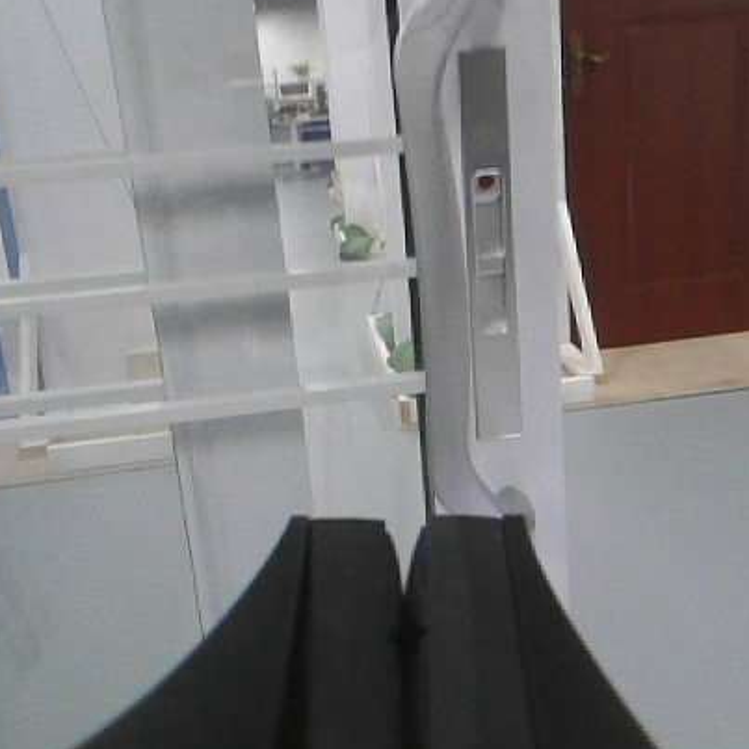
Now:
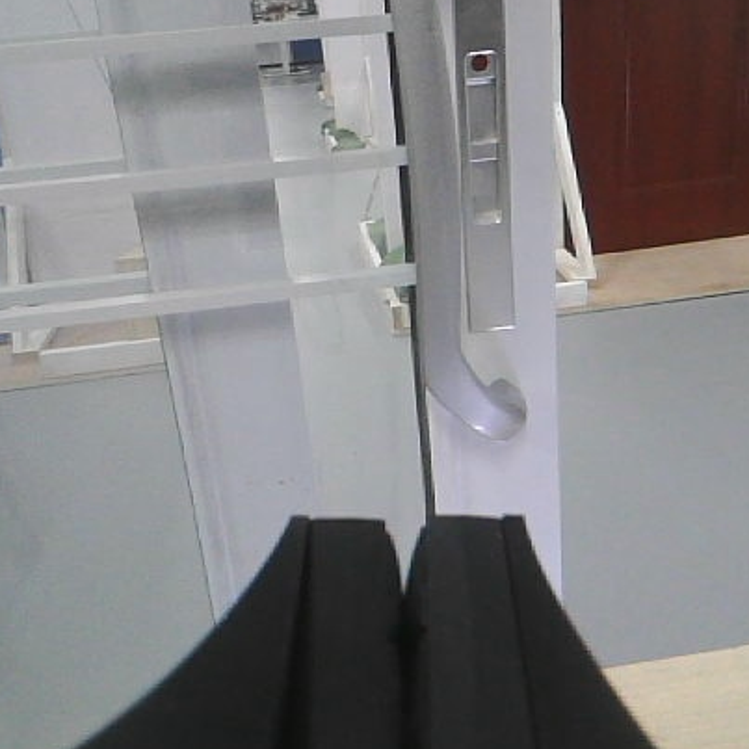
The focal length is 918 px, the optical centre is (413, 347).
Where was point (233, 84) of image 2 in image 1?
[252, 200]
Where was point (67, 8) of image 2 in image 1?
[95, 130]
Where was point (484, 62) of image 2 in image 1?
[490, 181]
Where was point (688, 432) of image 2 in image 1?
[699, 530]
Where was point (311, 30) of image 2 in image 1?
[325, 150]
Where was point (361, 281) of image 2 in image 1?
[372, 389]
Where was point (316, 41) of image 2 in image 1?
[331, 161]
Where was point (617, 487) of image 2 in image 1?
[628, 588]
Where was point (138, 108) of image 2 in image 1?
[160, 224]
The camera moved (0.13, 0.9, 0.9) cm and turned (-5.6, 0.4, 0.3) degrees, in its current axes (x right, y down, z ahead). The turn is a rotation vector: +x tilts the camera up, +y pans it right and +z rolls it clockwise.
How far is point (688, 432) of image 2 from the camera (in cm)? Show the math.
Match in image 1: (699, 530)
Lens distortion: small
Corrected for the turn = (699, 530) rotated by (5.6, -0.4, -0.3) degrees = (689, 436)
Disparity in y = 436 - 432 = 4 px, too small to triangulate
Depth by eye ≈ 203.6 cm
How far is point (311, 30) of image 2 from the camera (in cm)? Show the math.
Match in image 1: (325, 150)
Lens distortion: small
Corrected for the turn = (325, 150) rotated by (5.6, -0.4, -0.3) degrees = (315, 54)
Disparity in y = 54 - 30 = 24 px
Pixels from centre = 54 - 347 = -293 px
Depth = (focal length · move down - pixels from centre · move ahead) / disparity = (918 · 0.9 - (-293) · 0.9) / 24 = (826.2 - (-263.7)) / 24 = 1089.9 / 24 = 45.4 cm
